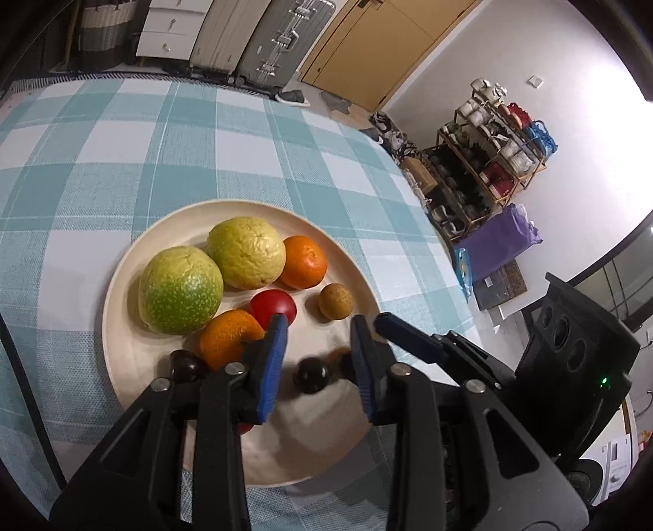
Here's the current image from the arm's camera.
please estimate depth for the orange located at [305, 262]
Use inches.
7.9 in
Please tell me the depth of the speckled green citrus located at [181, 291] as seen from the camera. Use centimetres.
12.2 cm
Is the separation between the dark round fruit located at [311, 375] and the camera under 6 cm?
no
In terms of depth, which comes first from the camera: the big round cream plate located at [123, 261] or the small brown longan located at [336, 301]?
the big round cream plate
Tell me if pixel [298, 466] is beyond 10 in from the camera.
no
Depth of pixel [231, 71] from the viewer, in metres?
1.389 m
